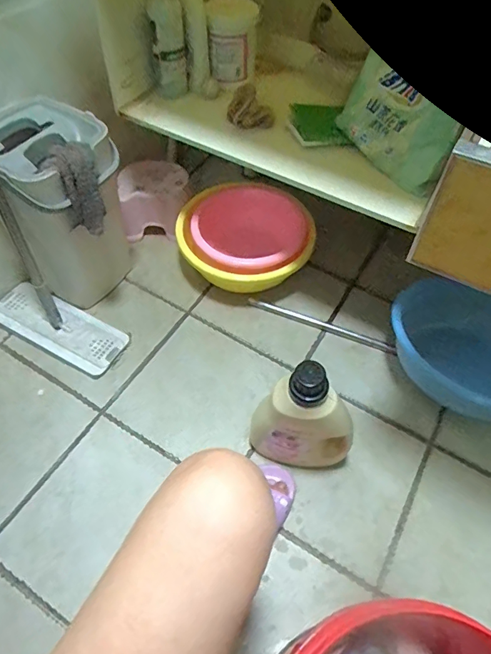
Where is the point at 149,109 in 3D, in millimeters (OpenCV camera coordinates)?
(-202, -461, 916)

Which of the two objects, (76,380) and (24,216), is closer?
(24,216)

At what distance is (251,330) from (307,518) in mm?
438

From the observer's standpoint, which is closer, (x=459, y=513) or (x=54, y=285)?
(x=459, y=513)

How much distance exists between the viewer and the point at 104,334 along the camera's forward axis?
98.8 centimetres

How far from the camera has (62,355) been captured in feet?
3.21

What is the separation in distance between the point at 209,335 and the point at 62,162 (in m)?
0.48

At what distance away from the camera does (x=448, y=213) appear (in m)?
0.44

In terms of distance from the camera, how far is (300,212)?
3.474 ft

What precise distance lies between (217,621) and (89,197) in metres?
0.71

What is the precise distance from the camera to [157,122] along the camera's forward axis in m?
0.94

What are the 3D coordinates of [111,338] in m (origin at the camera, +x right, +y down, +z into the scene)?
(-0.303, 0.025, 0.989)

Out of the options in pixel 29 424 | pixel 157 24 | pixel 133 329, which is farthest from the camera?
pixel 133 329

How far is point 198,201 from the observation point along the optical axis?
3.614ft

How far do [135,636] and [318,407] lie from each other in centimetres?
42.8

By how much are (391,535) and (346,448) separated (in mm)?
177

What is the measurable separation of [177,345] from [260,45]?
0.67 m

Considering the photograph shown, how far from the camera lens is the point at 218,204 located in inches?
43.09

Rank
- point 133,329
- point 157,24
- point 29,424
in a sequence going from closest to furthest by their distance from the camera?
1. point 157,24
2. point 29,424
3. point 133,329

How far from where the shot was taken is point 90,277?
3.209 ft

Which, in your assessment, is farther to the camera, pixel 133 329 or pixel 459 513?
pixel 133 329

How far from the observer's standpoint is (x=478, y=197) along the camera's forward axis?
1.353ft

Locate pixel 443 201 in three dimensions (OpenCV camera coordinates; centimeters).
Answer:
(19.3, -12.3, 42.7)
